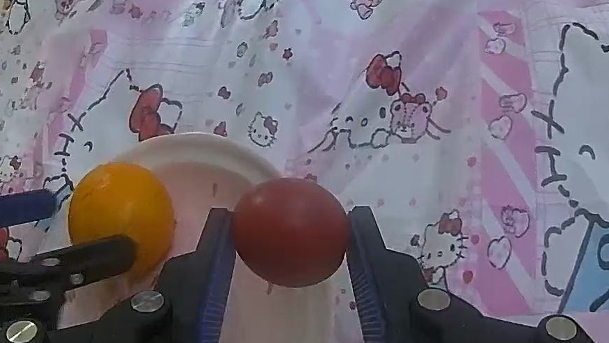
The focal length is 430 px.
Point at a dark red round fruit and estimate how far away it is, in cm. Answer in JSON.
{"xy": [290, 231], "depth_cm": 10.5}
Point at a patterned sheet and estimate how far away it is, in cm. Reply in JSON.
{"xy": [545, 17], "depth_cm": 19.9}
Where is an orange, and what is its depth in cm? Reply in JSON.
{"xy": [120, 200], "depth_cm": 20.0}
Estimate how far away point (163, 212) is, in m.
0.203
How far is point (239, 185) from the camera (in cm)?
22.1
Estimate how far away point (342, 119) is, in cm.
22.6
